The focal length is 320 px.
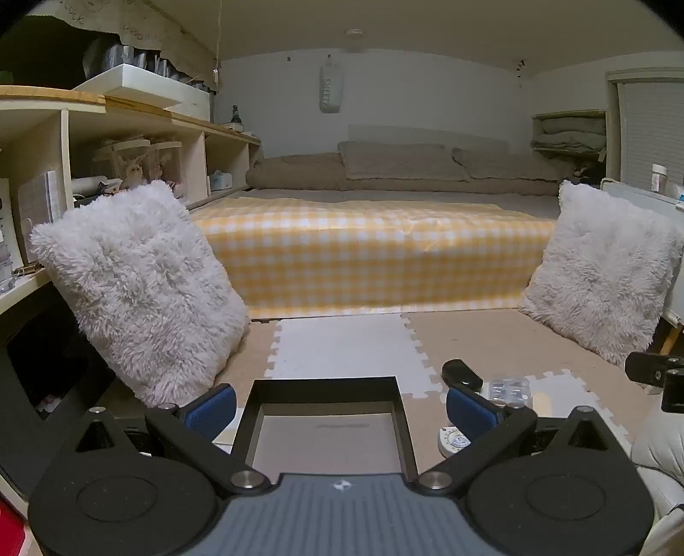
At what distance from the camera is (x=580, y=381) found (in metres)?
0.468

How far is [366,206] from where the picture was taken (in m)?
0.794

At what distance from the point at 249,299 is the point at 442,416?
19.93 inches

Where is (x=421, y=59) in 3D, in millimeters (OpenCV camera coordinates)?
(546, -1689, 1592)

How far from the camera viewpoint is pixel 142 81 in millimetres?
421

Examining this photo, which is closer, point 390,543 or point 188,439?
point 390,543

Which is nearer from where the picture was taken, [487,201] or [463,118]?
[487,201]

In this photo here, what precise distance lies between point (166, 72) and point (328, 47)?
1099mm

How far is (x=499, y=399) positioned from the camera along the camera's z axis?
0.461 meters

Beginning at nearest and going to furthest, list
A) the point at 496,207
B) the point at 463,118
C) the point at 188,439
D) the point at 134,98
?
the point at 188,439, the point at 134,98, the point at 496,207, the point at 463,118

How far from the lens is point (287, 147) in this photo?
72.88 inches

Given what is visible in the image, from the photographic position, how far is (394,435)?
1.352 feet

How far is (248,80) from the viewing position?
1.632m

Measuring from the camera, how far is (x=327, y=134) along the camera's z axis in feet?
6.008

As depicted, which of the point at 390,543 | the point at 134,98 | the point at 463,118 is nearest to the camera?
the point at 390,543

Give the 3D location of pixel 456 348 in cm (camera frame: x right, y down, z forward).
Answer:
(23.3, 7.5, 60.7)

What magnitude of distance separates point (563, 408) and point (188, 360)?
61.6 cm

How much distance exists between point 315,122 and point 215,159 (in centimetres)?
69.8

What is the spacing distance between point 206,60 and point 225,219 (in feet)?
5.201

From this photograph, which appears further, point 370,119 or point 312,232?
point 370,119

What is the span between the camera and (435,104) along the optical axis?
1.755 m

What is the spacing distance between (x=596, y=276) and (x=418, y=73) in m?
1.888

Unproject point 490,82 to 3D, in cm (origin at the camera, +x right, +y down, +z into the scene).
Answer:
(107.0, -163.1, 164.7)
